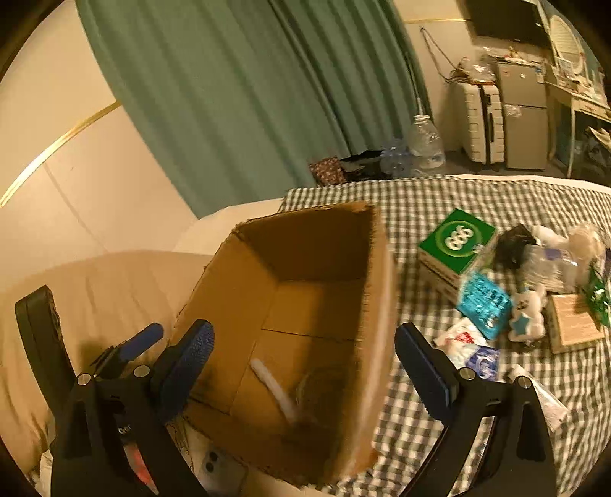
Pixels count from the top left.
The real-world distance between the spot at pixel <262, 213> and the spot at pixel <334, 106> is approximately 1680 mm.
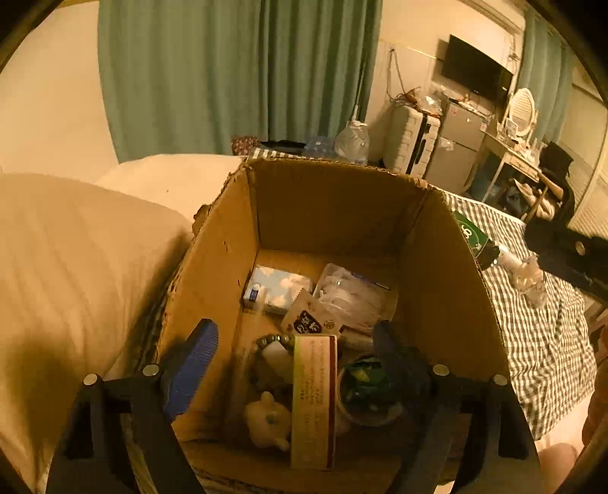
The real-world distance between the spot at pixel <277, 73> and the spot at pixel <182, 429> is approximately 2139 mm.
